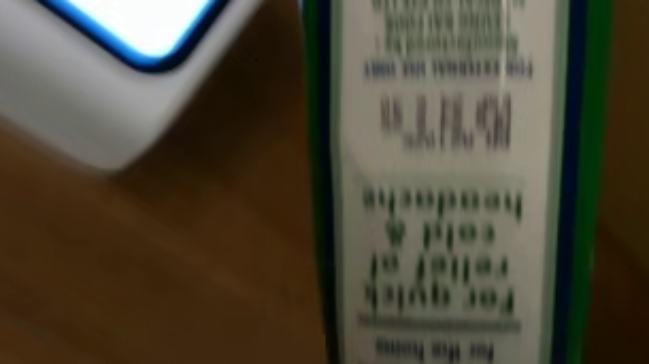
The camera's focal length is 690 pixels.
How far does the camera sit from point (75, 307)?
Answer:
About 29.5 centimeters.
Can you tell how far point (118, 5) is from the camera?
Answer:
Around 24.9 centimeters.
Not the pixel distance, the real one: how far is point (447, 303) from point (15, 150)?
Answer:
26.0 centimeters or so.
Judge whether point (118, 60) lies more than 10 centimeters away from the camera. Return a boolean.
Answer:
True
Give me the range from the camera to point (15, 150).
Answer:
29.1 centimeters, roughly.
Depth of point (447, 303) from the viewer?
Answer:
It's about 6.6 centimeters away.
